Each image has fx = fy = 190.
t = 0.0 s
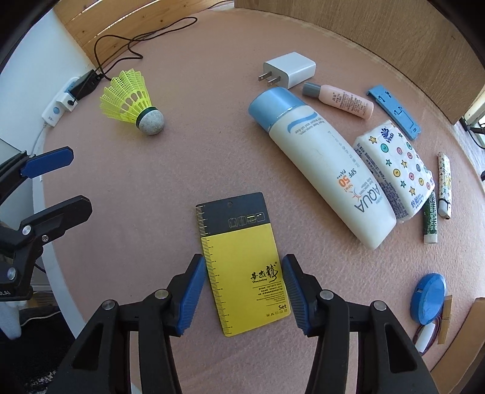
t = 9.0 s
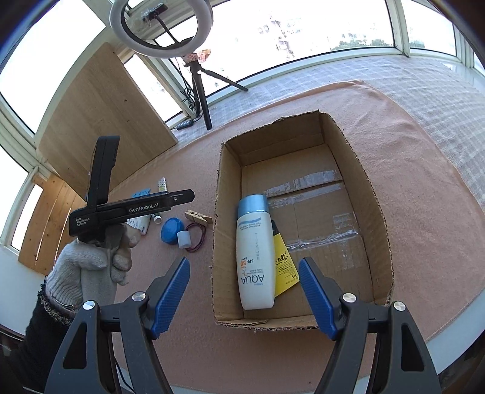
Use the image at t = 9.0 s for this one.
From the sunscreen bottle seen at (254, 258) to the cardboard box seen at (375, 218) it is 13 centimeters.
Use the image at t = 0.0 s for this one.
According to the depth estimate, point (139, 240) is 14 centimeters from the camera.
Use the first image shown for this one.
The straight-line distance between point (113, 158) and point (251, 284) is 19 centimeters.
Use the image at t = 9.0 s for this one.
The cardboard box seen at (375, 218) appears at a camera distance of 15 centimeters.
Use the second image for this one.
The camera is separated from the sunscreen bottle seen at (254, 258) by 20 centimeters.
